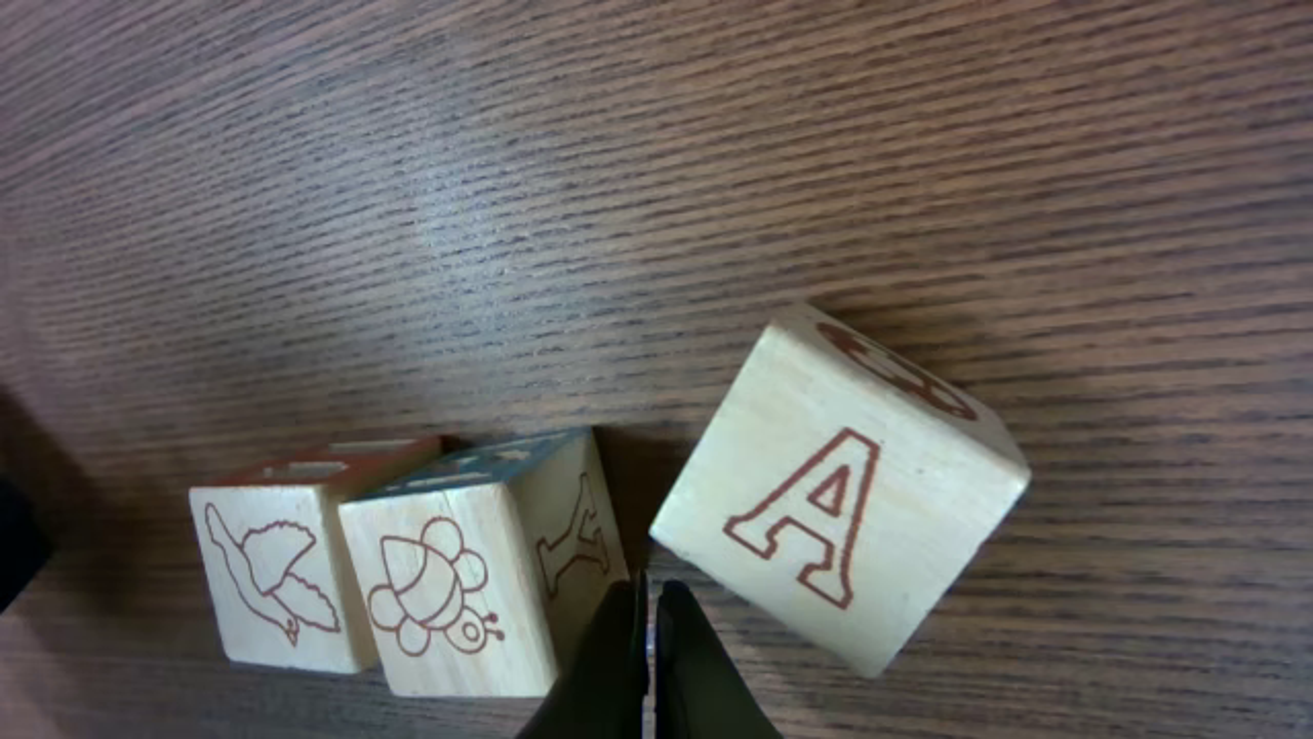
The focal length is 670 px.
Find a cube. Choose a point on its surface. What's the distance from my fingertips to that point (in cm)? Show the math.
Where the fingertips would meet: at (648, 612), depth ~ 9.5 cm
Cube: at (842, 522), depth ~ 7.1 cm
Forward = object depth - fingertip depth = 7.1 - 9.5 = -2.4 cm
Right of the fingertips ~ 2.1 cm
Down from the fingertips ~ -1.8 cm
Total distance = sqrt(forward**2 + right**2 + down**2) = sqrt((-2.4)**2 + 2.1**2 + (-1.8)**2) = 3.7 cm
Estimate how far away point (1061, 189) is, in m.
0.085
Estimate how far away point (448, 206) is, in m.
0.115
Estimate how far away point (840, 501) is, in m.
0.070
